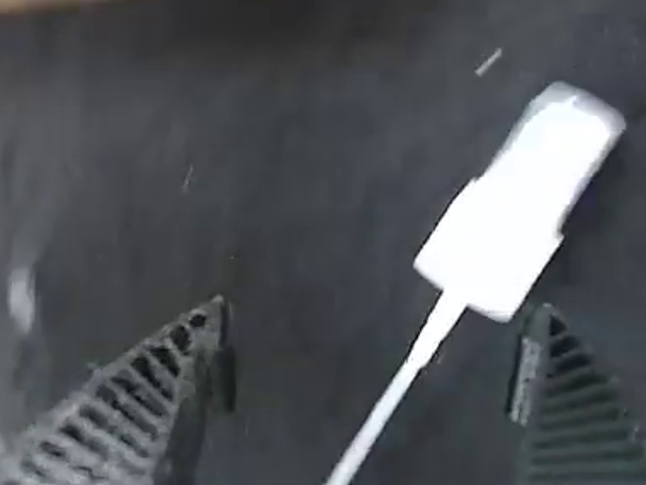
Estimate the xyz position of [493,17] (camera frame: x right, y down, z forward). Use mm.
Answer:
(38, -50, 173)

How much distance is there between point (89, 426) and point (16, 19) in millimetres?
160

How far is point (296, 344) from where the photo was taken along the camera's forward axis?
0.636ft

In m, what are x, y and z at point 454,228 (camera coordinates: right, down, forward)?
(0.030, -0.003, 0.177)

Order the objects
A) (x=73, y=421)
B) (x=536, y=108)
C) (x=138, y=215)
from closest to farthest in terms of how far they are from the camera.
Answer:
1. (x=73, y=421)
2. (x=536, y=108)
3. (x=138, y=215)

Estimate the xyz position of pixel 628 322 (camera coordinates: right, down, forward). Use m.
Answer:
(0.064, 0.017, 0.166)

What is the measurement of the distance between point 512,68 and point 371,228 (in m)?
0.048

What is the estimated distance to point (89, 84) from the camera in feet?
0.695

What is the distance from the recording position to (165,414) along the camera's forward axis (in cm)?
10.5

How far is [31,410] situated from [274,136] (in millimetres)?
111

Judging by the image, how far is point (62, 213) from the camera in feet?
0.714

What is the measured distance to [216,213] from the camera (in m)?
0.200

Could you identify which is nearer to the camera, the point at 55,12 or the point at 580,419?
the point at 580,419

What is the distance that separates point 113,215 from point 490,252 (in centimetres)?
10.3

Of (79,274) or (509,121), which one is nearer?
(509,121)

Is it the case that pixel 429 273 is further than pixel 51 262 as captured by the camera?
No

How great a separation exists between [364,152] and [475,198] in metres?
0.029

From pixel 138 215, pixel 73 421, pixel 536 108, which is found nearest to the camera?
pixel 73 421

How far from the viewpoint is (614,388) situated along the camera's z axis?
108mm

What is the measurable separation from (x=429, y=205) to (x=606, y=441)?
0.089 meters

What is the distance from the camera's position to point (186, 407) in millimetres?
109

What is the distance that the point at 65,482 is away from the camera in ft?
0.301

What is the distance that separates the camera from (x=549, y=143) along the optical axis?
0.554 feet
